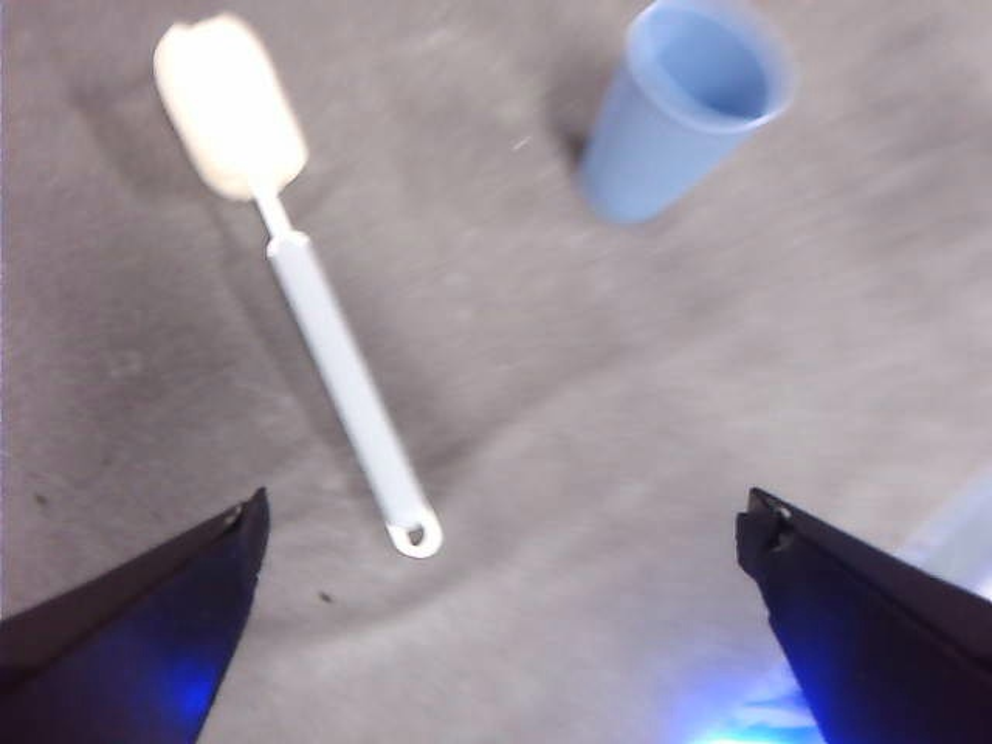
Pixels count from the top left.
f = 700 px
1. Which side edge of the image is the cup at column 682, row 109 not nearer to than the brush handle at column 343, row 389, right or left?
left
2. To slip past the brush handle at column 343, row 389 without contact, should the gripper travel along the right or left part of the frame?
right
